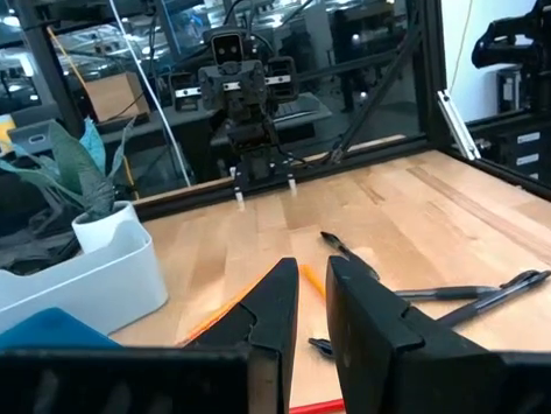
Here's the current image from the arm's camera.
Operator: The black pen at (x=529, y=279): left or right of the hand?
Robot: Right
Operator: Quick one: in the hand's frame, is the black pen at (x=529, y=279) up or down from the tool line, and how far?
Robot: 11.9 cm down
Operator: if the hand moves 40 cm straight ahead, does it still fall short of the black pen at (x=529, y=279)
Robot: No
